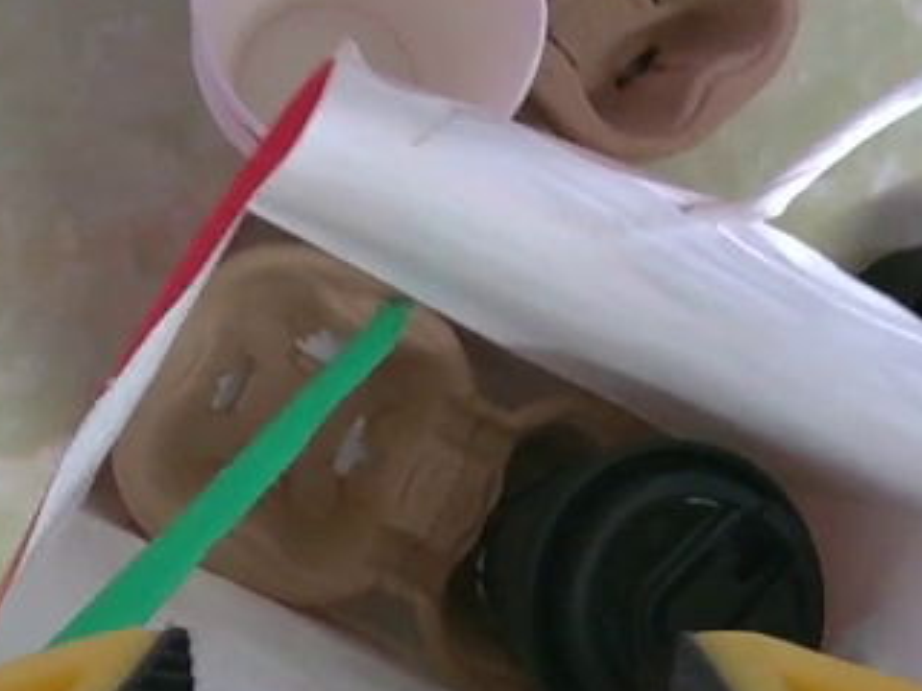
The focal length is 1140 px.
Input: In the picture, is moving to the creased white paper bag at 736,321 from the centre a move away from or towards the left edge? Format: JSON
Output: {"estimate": "away from"}
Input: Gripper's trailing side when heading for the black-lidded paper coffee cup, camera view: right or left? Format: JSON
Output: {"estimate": "left"}
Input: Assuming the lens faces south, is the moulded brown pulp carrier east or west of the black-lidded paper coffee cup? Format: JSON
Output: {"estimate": "east"}
